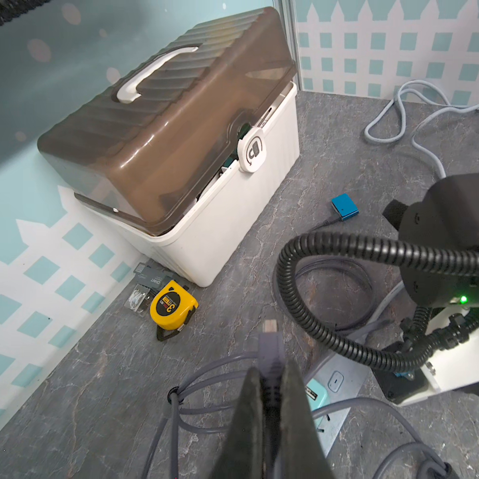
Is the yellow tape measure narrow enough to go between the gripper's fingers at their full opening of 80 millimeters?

Yes.

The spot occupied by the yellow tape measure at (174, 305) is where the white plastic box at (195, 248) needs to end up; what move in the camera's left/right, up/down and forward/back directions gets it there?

Left: 38 millimeters, down: 75 millimeters, forward: 31 millimeters.

